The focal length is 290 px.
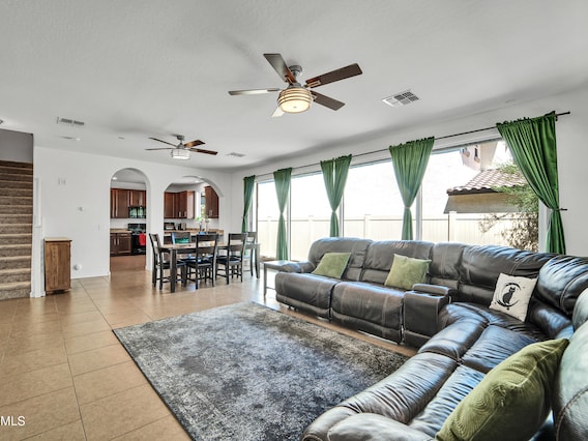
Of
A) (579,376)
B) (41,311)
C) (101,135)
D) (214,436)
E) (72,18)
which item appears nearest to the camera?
(579,376)

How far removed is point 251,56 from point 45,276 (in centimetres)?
497

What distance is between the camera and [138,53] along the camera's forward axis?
2628mm

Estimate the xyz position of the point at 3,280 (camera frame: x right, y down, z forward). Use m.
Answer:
(-4.76, 0.98, 4.63)

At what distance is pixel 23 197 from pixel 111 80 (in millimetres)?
4802

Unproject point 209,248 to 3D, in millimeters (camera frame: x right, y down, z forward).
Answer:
(-1617, 544, 5545)

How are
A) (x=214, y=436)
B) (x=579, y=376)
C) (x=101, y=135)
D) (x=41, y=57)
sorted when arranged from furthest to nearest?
1. (x=101, y=135)
2. (x=41, y=57)
3. (x=214, y=436)
4. (x=579, y=376)

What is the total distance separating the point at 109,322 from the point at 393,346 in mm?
3379

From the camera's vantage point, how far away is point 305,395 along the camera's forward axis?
2.16 meters

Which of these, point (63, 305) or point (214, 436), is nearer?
point (214, 436)

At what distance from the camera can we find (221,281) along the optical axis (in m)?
6.16

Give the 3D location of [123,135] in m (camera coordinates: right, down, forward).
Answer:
(-3.01, -1.50, 5.06)

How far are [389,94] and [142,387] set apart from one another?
389 centimetres

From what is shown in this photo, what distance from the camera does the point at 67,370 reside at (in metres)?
2.44

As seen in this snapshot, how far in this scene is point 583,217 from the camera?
11.4 feet

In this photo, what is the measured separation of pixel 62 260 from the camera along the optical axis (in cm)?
491

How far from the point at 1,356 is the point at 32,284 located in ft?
8.42

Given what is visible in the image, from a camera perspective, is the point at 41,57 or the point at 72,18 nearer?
the point at 72,18

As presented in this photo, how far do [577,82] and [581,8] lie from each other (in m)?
1.49

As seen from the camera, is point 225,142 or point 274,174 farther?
point 274,174

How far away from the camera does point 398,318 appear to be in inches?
120

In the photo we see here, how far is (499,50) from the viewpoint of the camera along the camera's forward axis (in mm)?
2691

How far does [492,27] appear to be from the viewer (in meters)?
2.39
